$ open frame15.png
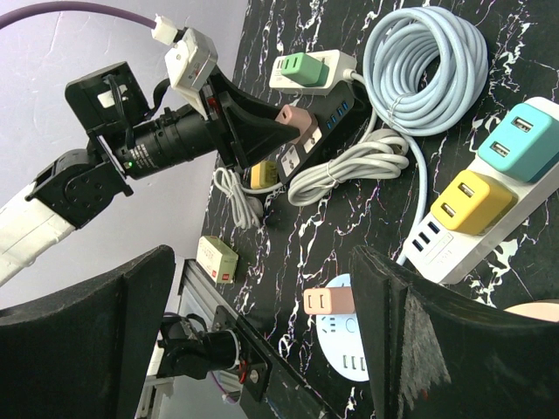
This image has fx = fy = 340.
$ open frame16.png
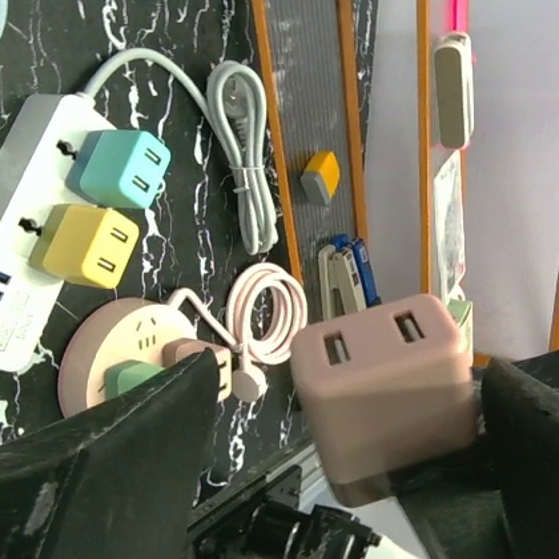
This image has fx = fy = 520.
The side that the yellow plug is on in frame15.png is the right.
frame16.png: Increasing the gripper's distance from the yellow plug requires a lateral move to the right.
